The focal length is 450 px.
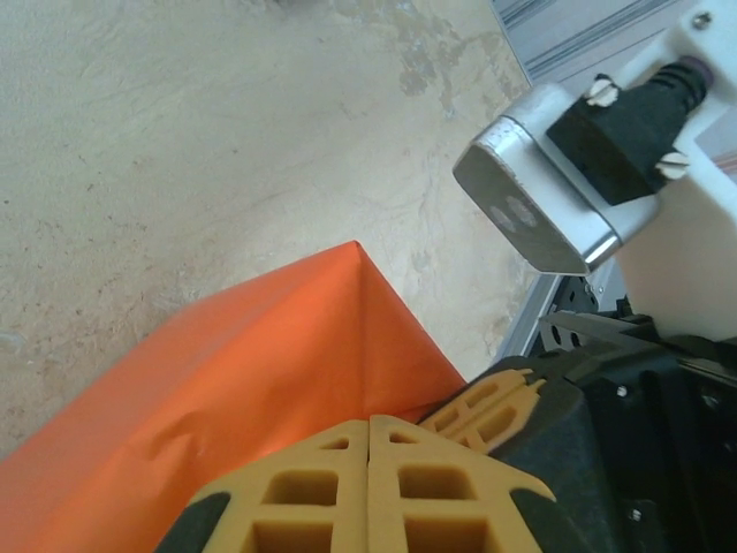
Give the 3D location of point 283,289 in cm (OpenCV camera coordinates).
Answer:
(-2.3, 0.5, 12.9)

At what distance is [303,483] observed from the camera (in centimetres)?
7.2

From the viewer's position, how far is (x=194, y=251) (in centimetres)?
25.4

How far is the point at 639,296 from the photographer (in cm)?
12.3

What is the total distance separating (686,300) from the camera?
0.347 feet

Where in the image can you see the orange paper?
(230, 380)

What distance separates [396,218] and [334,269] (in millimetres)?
244

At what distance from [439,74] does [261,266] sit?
27.6 cm

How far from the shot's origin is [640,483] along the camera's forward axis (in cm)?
9.0

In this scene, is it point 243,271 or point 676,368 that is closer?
point 676,368

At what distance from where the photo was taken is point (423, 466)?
0.071m

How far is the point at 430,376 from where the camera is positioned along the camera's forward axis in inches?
5.47

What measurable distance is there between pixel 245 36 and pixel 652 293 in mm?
289

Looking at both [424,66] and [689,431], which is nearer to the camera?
[689,431]

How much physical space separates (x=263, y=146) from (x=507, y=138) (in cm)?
22.4

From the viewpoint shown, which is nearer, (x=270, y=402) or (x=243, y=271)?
(x=270, y=402)

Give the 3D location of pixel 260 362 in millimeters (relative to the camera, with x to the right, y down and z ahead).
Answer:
(-25, 21, 108)

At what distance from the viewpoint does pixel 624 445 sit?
90 millimetres
